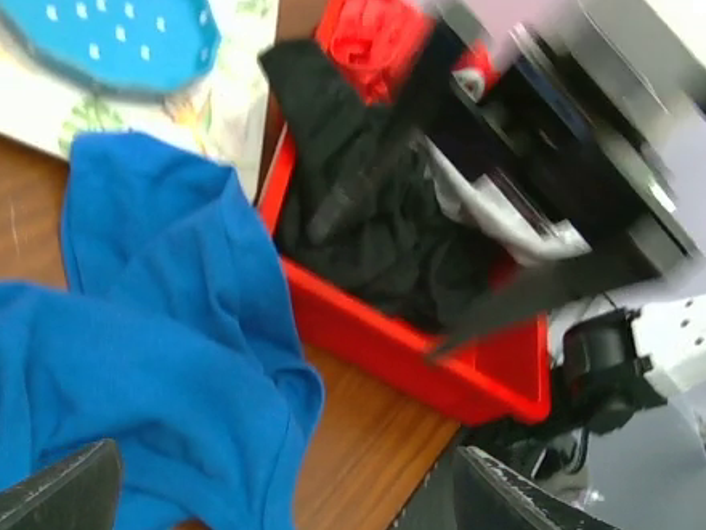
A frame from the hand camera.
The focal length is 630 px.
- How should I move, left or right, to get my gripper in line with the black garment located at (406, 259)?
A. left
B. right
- B
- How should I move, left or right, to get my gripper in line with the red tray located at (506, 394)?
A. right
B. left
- A
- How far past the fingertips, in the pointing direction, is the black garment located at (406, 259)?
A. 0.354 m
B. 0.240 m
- A
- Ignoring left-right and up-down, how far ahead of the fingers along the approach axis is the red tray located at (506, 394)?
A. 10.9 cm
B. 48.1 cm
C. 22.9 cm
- C
